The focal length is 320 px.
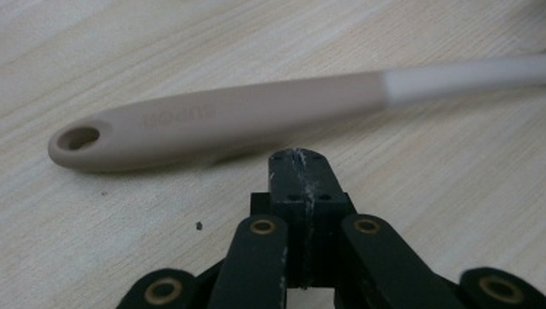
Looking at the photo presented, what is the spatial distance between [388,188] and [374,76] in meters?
0.045

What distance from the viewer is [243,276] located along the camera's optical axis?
0.056 metres

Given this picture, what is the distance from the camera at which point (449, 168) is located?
13.6 centimetres

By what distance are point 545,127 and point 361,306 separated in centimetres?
14.5

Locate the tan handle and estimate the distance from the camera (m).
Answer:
(216, 121), 0.110 m

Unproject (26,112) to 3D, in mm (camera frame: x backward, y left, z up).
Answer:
(-117, 93, 16)

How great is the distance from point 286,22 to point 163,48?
56 mm

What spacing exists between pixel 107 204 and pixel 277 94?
0.073m

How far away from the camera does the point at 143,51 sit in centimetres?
13.0

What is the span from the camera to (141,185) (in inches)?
4.57

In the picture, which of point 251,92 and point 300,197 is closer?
point 300,197

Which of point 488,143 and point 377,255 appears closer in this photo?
point 377,255

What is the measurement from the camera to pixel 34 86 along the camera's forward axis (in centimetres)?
12.0

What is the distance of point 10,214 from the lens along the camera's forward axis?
0.107 m

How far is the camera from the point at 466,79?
0.424 ft

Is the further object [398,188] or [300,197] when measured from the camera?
[398,188]

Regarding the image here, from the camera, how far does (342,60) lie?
14.3 cm

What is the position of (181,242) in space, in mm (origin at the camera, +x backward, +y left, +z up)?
(-113, 33, -32)
